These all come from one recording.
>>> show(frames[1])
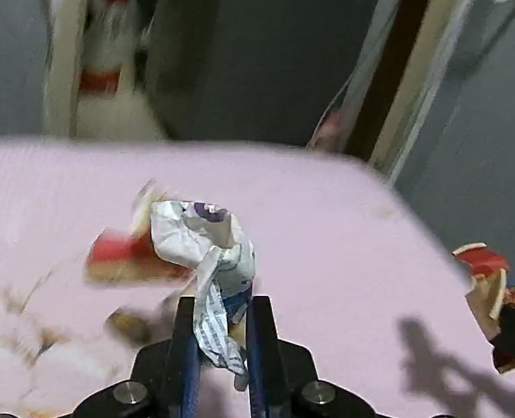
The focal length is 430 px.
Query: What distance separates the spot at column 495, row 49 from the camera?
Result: 0.792 m
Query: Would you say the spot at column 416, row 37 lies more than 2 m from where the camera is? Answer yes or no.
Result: no
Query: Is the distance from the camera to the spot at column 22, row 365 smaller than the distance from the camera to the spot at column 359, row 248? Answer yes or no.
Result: yes
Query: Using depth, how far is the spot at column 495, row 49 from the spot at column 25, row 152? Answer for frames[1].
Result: 0.928 m
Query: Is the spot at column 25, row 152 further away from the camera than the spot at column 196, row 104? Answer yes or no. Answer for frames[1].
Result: no
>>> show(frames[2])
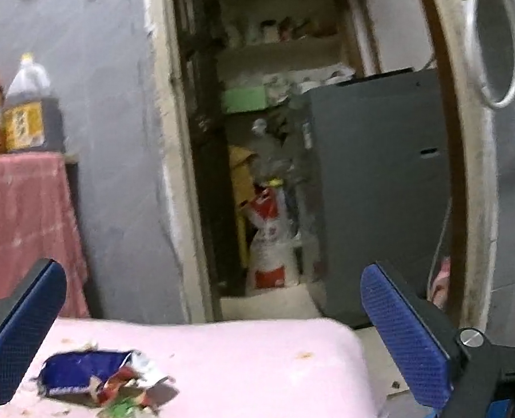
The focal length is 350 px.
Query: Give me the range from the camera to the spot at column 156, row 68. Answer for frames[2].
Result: 0.694 m
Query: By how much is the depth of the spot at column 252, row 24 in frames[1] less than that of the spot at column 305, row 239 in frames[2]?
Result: 0.518 m
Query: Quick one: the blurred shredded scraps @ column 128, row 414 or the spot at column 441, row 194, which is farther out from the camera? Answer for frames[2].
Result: the spot at column 441, row 194
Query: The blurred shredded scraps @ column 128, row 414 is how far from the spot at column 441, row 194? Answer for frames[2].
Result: 1.170 m
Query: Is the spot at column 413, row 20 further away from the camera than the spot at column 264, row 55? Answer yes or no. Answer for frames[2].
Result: no
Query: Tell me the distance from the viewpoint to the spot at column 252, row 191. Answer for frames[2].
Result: 1.705 m
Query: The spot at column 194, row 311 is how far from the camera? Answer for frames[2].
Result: 0.796 m
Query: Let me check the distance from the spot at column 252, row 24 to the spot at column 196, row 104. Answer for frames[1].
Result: 0.257 m
